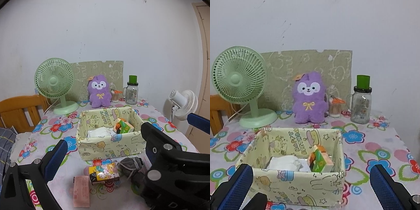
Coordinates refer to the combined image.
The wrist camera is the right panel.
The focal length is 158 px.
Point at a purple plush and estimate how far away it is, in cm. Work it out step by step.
Location: (310, 101)
Endpoints: (293, 97), (325, 97)
Size in the image = 325 - 293 = 32 px
Actual size ≈ 12.9 cm
Distance from the camera = focal length · actual size / size in the image = 158 · 12.9 / 32 = 63.7 cm
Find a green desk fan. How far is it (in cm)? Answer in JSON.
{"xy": [243, 90], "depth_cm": 51.0}
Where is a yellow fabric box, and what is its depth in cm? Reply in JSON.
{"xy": [297, 188], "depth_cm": 25.7}
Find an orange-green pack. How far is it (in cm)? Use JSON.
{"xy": [319, 162], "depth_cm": 33.4}
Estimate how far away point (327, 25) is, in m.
0.584
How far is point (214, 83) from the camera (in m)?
0.498
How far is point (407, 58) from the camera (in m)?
0.602
